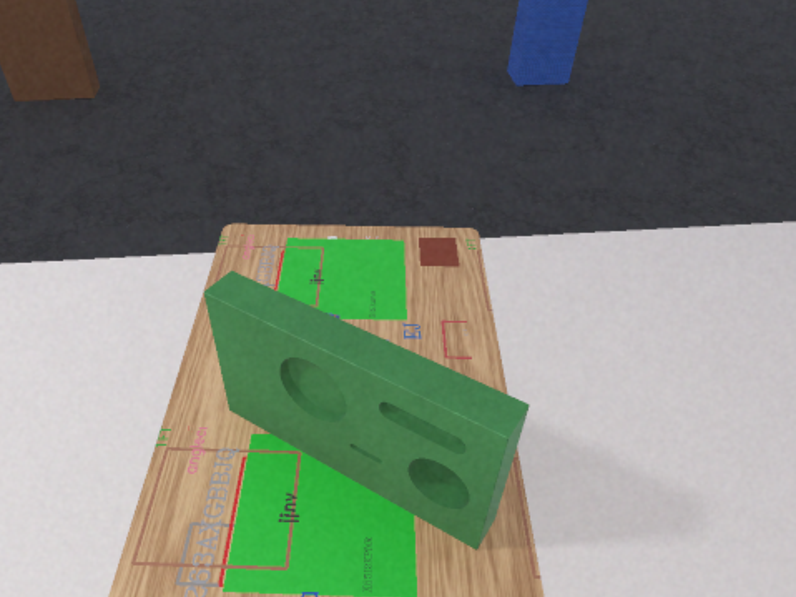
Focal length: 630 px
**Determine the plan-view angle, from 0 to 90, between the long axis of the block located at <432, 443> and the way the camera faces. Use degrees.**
61 deg

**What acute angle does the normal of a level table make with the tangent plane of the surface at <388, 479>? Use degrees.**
0 deg

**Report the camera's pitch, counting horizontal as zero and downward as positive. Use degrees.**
40 deg

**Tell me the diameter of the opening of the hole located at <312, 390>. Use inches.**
2 inches

